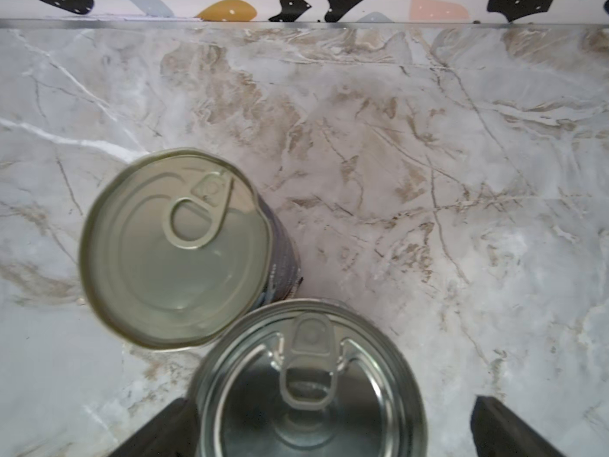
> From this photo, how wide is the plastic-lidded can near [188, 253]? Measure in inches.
About 3.0 in.
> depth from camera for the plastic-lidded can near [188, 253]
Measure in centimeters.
About 11.4 cm.
